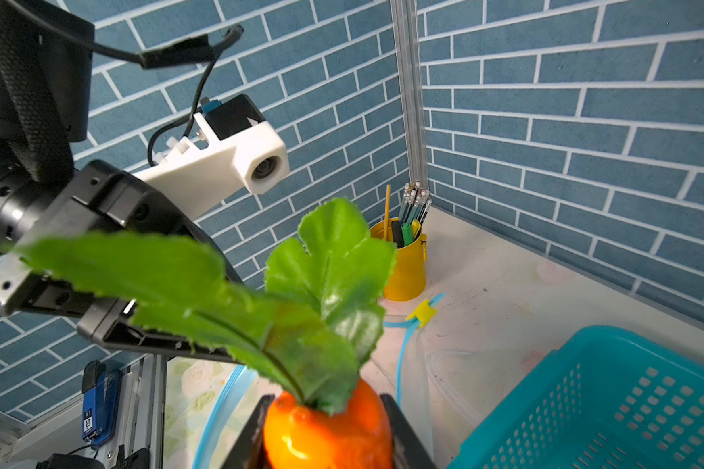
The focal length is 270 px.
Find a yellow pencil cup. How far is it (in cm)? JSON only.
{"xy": [414, 254], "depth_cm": 45.8}
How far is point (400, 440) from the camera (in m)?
0.068
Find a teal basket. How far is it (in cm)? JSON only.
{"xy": [600, 419], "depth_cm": 30.2}
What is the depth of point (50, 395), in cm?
55.4
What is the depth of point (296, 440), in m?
0.061
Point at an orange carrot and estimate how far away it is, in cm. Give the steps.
Pixel: (323, 449)
Edge pixels: (264, 439), (390, 430)
Apparent size = sqrt((390 - 264)**2 + (439 - 430)**2) = 126 px
True size ~ 3.0 cm
Distance from the camera = focal length * true size / apparent size = 270 * 3.0 / 126 = 6.4 cm
